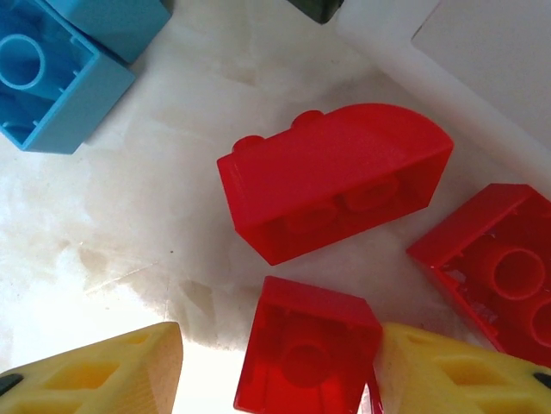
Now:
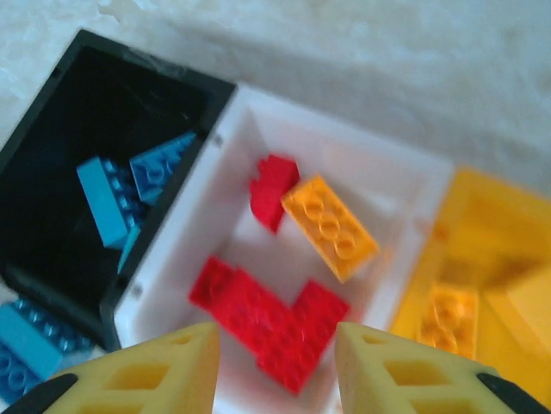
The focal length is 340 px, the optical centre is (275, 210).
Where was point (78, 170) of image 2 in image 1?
out of view
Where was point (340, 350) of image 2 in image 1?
on the gripper
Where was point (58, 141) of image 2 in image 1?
out of view
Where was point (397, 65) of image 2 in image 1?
out of view
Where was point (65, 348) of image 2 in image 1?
out of view
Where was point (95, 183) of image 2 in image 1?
out of view
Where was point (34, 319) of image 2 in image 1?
out of view
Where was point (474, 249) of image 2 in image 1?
out of view
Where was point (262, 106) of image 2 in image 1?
out of view
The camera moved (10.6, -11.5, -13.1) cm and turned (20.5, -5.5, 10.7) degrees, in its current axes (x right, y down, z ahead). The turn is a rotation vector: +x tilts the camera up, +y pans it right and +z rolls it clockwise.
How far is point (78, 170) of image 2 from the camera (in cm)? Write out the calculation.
In image 1: out of view, so can't triangulate
Depth ~ 24.4 cm
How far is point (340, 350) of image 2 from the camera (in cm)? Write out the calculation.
In image 1: it moves with the camera, so can't triangulate
Depth ~ 8.7 cm
